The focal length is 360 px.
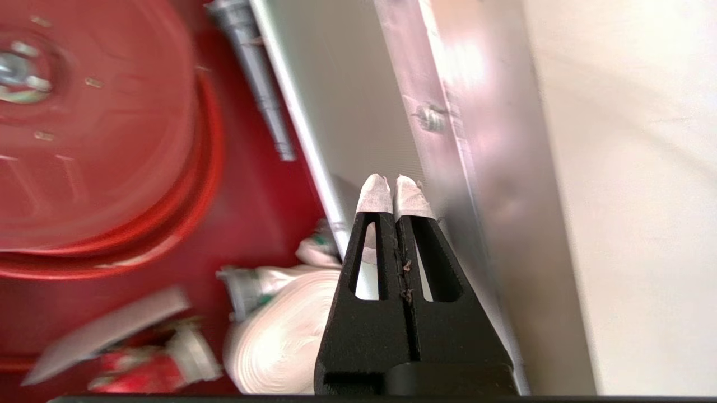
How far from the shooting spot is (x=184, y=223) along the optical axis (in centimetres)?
53.9

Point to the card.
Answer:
(112,327)

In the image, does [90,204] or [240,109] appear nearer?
[90,204]

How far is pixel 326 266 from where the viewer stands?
74.3cm

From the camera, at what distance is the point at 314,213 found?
0.791 meters

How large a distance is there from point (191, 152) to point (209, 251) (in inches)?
9.84

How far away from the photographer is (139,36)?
46.7 centimetres

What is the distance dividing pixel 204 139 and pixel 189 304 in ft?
1.051

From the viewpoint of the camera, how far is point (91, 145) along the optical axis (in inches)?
17.90

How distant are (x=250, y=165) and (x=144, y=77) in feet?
0.836

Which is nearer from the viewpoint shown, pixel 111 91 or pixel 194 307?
pixel 111 91

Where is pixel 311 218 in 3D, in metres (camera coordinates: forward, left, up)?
(0.792, 0.106, -0.036)

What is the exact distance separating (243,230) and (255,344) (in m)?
0.219

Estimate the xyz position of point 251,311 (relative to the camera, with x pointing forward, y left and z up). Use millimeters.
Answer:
(638, 193, -195)

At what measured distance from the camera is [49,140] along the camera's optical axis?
0.435 meters

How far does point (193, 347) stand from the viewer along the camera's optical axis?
58.0cm

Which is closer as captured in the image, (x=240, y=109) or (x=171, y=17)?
(x=171, y=17)

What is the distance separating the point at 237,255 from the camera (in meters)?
0.714
